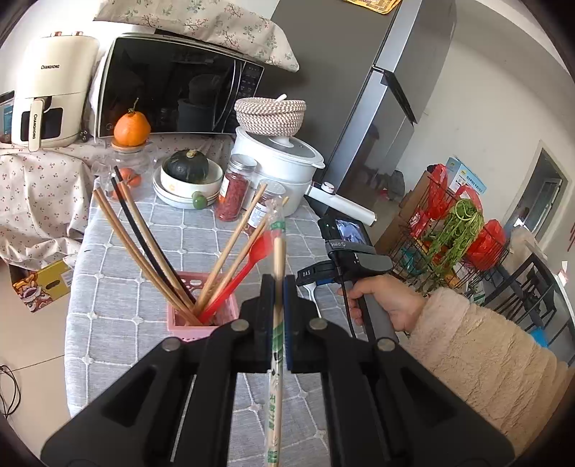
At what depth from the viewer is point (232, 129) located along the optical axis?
2.067ft

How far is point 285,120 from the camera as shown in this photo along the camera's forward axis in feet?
1.472

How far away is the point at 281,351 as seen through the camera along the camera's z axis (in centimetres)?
11.3

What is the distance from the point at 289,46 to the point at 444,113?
2.627 metres

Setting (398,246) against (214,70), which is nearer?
(214,70)

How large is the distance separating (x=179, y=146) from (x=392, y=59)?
695 millimetres

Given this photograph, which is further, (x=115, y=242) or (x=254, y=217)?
(x=254, y=217)

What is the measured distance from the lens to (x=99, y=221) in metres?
0.334

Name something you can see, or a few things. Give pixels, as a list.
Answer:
- pink basket [187, 323]

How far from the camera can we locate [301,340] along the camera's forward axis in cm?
7.3

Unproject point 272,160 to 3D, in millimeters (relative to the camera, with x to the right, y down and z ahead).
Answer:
(-12, -140, 457)

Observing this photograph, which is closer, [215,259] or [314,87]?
[215,259]

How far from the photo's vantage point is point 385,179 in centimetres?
122.4

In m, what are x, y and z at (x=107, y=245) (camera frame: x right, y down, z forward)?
(-0.304, 0.034, 0.309)

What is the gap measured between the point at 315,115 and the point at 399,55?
364 millimetres

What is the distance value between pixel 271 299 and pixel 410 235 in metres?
0.654

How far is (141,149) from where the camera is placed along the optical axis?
0.389 m

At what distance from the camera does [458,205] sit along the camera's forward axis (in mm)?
385
